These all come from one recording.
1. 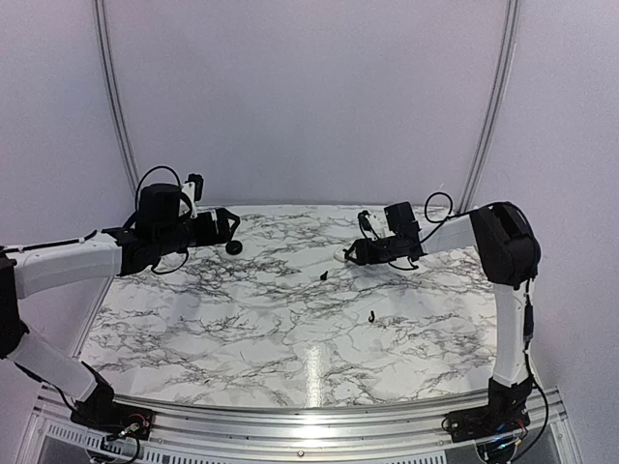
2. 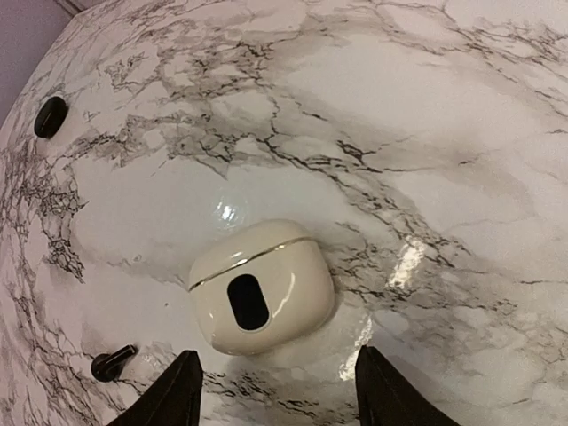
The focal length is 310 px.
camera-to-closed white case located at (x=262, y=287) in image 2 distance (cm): 9.7
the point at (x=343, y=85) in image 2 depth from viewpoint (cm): 14.0
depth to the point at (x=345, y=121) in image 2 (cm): 13.3
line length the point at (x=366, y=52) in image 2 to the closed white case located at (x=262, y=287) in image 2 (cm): 12.8
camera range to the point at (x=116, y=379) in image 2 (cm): 13.5
